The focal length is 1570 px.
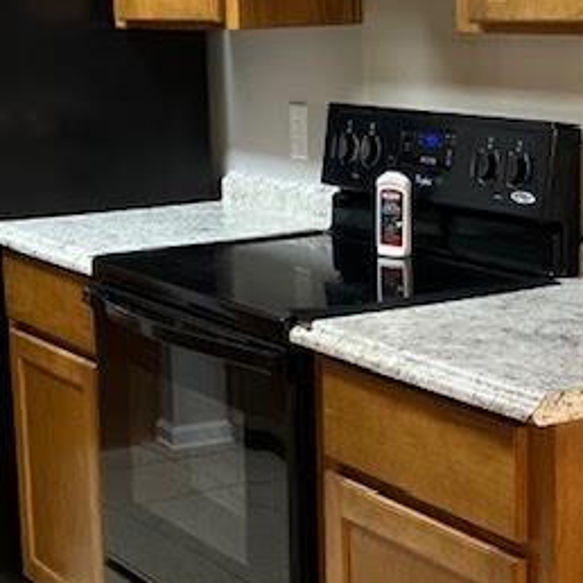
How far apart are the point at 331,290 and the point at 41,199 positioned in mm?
1199

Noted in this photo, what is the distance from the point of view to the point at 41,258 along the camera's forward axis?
3.35 m

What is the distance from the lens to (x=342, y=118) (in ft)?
10.7

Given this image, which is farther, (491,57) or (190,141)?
(190,141)

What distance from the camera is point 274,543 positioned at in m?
2.55

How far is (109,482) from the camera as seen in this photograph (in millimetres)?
3117

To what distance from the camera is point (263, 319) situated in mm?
2495

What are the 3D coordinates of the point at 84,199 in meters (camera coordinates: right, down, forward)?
(-0.48, -0.21, 3.71)

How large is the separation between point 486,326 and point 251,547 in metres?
0.58

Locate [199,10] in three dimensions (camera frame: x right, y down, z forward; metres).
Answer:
(-0.19, -0.58, 3.24)

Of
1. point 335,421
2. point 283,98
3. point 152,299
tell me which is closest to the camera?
point 335,421

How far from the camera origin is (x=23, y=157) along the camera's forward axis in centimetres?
364

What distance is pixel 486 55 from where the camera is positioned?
9.60 ft

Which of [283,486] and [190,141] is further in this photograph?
[190,141]

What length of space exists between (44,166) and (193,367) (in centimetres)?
110

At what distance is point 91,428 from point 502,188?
1.03m

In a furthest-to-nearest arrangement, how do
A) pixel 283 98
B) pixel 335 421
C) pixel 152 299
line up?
pixel 283 98 > pixel 152 299 > pixel 335 421

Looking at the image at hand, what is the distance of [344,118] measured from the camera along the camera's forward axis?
3248mm

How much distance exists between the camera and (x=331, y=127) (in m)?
3.29

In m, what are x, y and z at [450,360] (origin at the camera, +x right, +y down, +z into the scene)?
(0.22, 0.09, 2.15)

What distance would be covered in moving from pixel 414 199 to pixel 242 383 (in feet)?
2.02

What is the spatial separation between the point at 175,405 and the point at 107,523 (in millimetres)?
445

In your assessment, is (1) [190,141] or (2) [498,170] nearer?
(2) [498,170]
